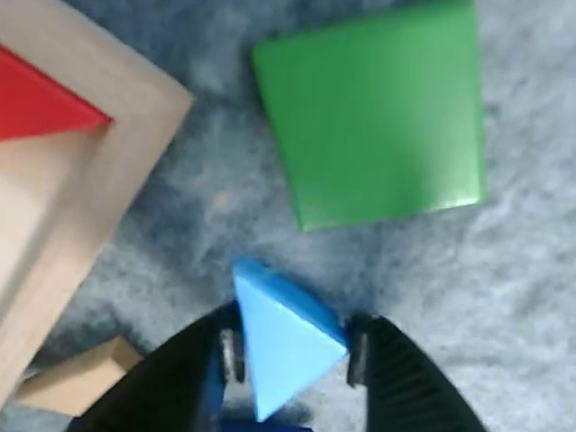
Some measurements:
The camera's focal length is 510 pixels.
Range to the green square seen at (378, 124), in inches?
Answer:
The depth is 3.4 inches.
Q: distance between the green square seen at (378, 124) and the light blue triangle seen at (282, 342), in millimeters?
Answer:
51 millimeters
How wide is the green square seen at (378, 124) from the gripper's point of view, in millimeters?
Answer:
Around 35 millimeters, I'd say.
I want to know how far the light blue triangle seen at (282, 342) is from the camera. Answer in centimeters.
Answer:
The camera is 11.0 centimeters from the light blue triangle seen at (282, 342).
